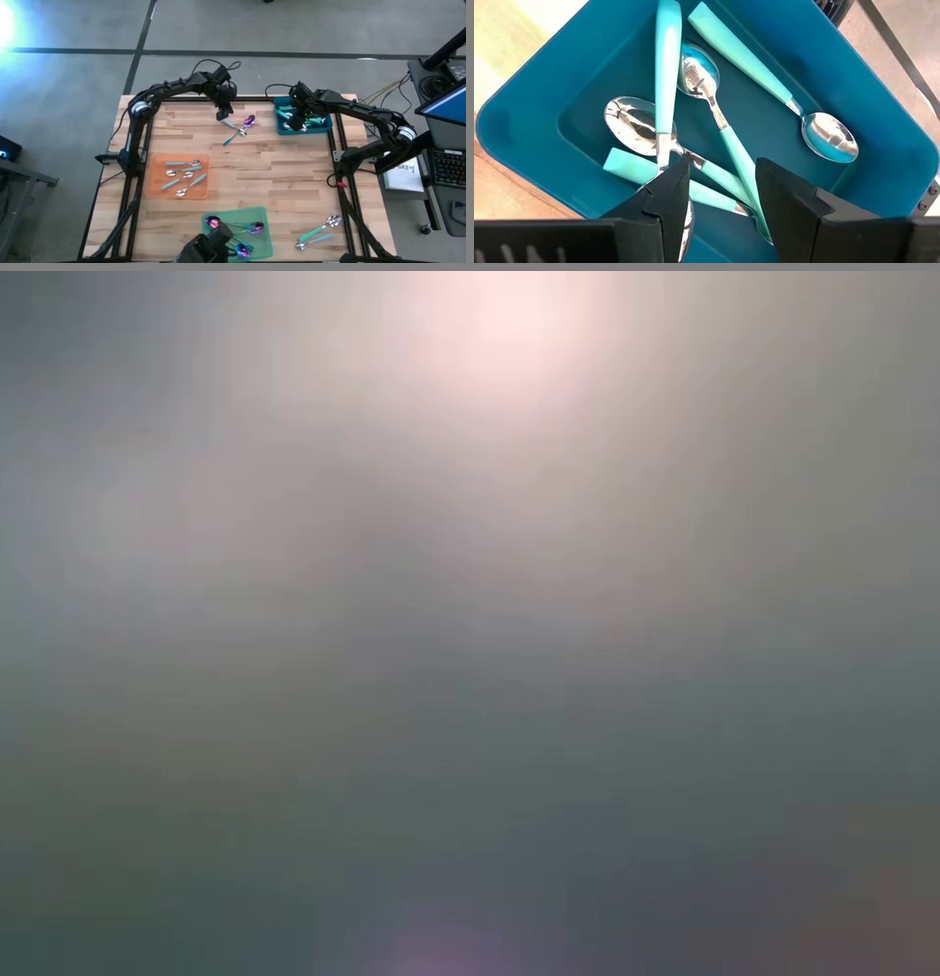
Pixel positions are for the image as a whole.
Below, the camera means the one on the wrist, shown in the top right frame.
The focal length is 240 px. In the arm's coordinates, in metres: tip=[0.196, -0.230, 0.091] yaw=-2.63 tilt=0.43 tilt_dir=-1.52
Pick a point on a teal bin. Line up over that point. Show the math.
Teal bin: at (524, 95)
Going straight down, the gripper lands at: (697, 154)
Gap right in the image: about -0.104 m
Gap up in the image: about 0.038 m
Image right, in the arm's axes = (cos(yaw), sin(yaw)) = (cos(-2.63), sin(-2.63)) = (-0.872, -0.490)
Image up, in the arm's axes = (-sin(yaw), cos(yaw)) = (0.490, -0.872)
Move = gap right * image right + gap up * image up = -0.104 * (-0.872, -0.490) + 0.038 * (0.490, -0.872) = (0.109, 0.018) m
New position = tip + move = (0.196, -0.230) + (0.109, 0.018) = (0.305, -0.212) m
Distance to move = sqrt(0.109^2 + 0.018^2) = 0.110 m
Lined up to begin with (within 0.02 m)? 0.110 >= 0.02, so no
